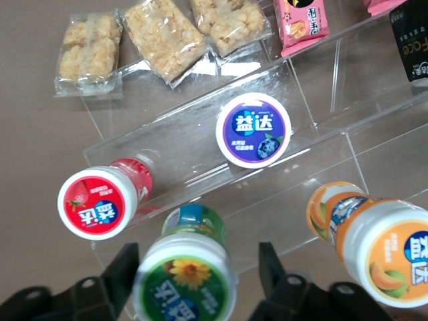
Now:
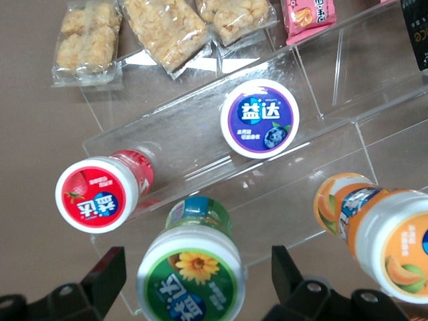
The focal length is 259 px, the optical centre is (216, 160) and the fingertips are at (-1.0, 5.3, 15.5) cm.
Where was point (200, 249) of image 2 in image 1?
[193, 256]
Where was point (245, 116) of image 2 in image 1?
[239, 128]
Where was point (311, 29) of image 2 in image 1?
[305, 41]
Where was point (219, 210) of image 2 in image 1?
[213, 218]
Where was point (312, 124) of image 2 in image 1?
[306, 132]
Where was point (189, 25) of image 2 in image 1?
[187, 37]
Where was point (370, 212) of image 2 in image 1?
[356, 220]
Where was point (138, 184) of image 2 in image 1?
[137, 192]
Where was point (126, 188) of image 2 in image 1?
[125, 197]
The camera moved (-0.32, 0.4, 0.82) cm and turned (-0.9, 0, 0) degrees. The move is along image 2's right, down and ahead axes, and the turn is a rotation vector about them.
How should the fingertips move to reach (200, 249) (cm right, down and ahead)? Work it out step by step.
Match in image 1: (193, 256)
Lens distortion: small
Corrected for the turn = (193, 256) rotated by (0.9, 0, 0) degrees = (193, 251)
Shift in x = 193 - 200 = -7 px, too small to triangulate
Estimated depth ≈ 12.1 cm
Right of the camera = (x - centre x) · depth / focal length = (200 - 216) · 12.1 / 259 = -0.7 cm
Down from the camera = (y - centre y) · depth / focal length = (249 - 160) · 12.1 / 259 = 4.2 cm
Offset = (right, down, depth) - fingertips = (-0.7, 4.2, 12.1) - (-1.0, 5.3, 15.5) = (0.3, -1.1, -3.4) cm
Between the fingers? maybe
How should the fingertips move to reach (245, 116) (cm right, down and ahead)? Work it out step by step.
Match in image 1: (239, 128)
Lens distortion: small
Corrected for the turn = (239, 128) rotated by (0.9, 0, 0) degrees = (239, 124)
Shift in y = 124 - 116 = 8 px, too small to triangulate
Estimated depth ≈ 17.6 cm
Right of the camera = (x - centre x) · depth / focal length = (245 - 216) · 17.6 / 259 = 2.0 cm
Down from the camera = (y - centre y) · depth / focal length = (116 - 160) · 17.6 / 259 = -3.0 cm
Offset = (right, down, depth) - fingertips = (2.0, -3.0, 17.6) - (-1.0, 5.3, 15.5) = (3.0, -8.3, 2.1) cm
Between the fingers? no
